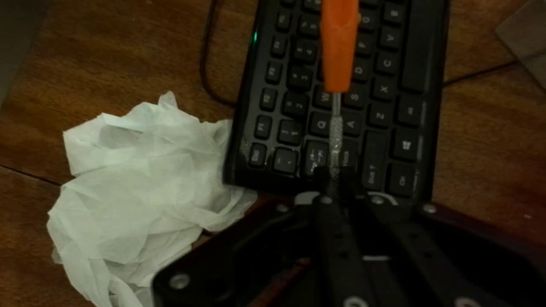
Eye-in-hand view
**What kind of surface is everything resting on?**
A brown wooden surface

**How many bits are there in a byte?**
Eight bits

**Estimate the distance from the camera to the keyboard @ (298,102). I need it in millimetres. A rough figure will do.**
204 millimeters.

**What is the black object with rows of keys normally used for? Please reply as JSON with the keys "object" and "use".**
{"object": "keyboard", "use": "typing text and commands into a computer"}

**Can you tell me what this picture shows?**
A black gripper is near a tool with an orange handle and a thin metal shaft over a black keyboard, with a crumpled white tissue beside it on a wooden surface.

